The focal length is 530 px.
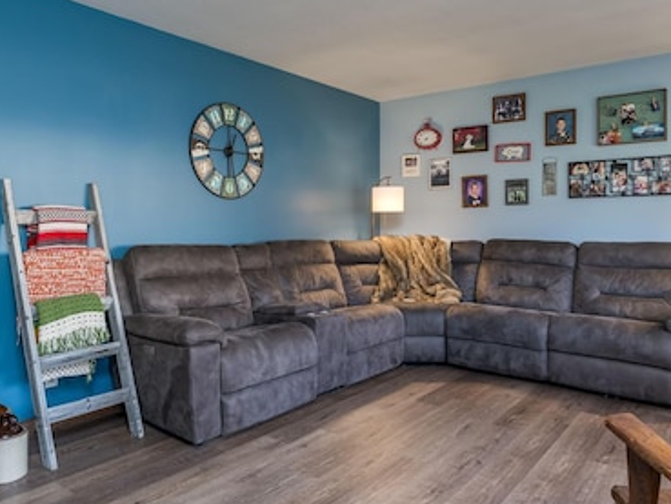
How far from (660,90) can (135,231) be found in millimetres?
3921

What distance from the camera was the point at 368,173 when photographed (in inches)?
214

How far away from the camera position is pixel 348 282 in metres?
4.51

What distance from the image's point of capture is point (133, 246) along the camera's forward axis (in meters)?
3.32

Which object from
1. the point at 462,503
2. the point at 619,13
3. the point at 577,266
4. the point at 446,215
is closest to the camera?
the point at 462,503

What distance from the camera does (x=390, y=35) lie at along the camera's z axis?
3541 mm

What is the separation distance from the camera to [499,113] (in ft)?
15.6

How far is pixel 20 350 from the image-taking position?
280cm

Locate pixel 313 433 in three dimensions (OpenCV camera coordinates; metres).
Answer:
(-0.12, 0.96, 2.88)

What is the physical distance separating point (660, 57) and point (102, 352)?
4.34 m

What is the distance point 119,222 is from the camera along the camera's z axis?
328cm

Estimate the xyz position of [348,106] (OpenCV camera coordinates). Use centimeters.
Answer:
(12, -143, 515)

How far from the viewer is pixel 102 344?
9.31 ft

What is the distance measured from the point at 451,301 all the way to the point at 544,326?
840 mm

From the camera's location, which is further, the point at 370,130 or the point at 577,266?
the point at 370,130

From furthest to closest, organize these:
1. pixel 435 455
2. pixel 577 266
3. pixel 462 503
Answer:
1. pixel 577 266
2. pixel 435 455
3. pixel 462 503

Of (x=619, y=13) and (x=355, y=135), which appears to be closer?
(x=619, y=13)

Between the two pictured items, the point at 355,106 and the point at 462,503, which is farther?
the point at 355,106

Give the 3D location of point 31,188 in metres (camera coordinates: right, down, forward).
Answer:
(-1.64, -0.35, 2.82)

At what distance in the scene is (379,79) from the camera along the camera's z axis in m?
4.68

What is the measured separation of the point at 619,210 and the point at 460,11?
2.16 metres

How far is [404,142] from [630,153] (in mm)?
2056

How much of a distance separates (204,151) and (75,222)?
44.6 inches
